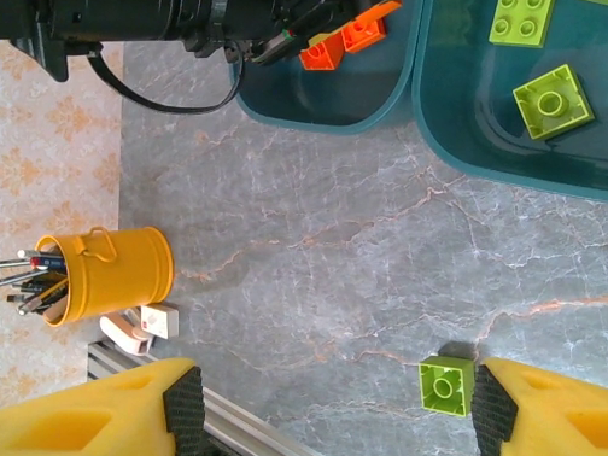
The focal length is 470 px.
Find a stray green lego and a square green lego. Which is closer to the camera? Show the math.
Stray green lego: pixel (446, 378), depth ~ 31.2 cm
Square green lego: pixel (554, 106), depth ~ 26.4 cm
Depths: 26.4 < 31.2
Closer: square green lego
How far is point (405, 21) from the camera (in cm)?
34.0
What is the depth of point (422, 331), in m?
0.345
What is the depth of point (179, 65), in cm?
51.9
